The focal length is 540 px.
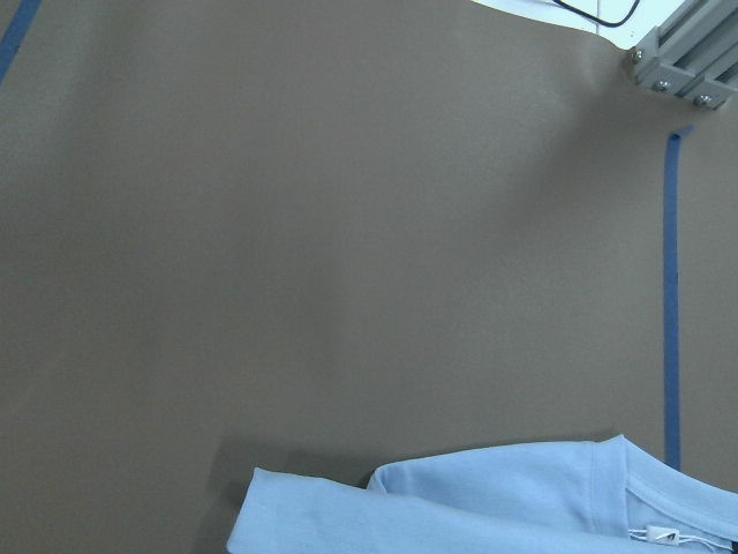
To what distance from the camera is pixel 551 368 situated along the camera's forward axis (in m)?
0.295

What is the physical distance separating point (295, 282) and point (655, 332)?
0.213 m

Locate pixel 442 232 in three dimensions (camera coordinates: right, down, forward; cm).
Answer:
(4.1, -2.7, 30.5)

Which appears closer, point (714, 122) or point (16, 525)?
point (16, 525)

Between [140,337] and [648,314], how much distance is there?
0.282 m

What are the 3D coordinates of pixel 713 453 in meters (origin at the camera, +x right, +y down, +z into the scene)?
(0.195, 0.098, 0.302)

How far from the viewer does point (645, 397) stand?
303mm

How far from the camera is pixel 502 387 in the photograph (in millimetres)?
286

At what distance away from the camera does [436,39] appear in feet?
1.130

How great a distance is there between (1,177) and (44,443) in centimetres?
13.0

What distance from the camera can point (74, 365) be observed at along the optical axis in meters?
0.243

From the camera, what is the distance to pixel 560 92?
1.163ft

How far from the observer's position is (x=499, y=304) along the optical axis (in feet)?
0.983

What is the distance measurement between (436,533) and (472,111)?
0.790ft

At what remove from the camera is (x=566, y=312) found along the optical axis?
0.307 meters

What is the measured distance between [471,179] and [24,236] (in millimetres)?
237

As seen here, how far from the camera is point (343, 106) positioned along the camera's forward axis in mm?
314

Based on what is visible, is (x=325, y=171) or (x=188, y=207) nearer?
(x=188, y=207)

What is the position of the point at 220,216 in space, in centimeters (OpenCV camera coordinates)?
(-7.7, -3.3, 27.9)

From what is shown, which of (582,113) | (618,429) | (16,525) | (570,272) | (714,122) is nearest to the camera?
(16,525)

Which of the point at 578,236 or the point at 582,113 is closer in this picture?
the point at 578,236

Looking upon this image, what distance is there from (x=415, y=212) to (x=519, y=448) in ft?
0.451

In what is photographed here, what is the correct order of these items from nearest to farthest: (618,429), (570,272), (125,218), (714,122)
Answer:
(125,218) → (618,429) → (570,272) → (714,122)
